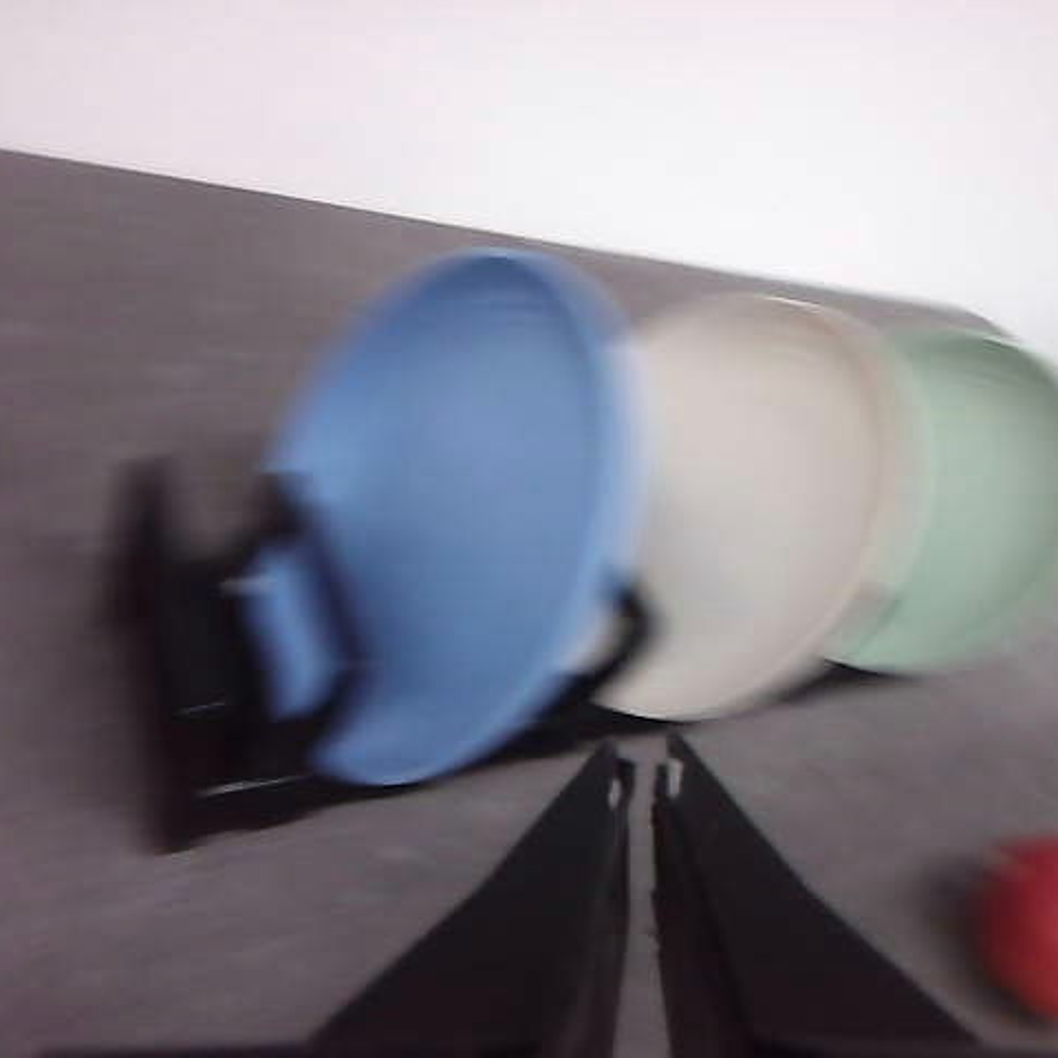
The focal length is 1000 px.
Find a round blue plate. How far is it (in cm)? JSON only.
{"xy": [452, 450], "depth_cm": 42.2}
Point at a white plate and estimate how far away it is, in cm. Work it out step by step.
Position in the image: (768, 395)
Opposite edges: (742, 707), (777, 298)
Apparent size = √((777 - 742)² + (707 - 298)²) = 410 px
Actual size ≈ 19.4 cm
Distance from the camera = focal length × actual size / apparent size = 1000 × 19.4 / 410 = 47.3 cm
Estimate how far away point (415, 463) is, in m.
0.433
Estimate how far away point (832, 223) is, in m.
0.982
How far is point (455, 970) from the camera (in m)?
0.076
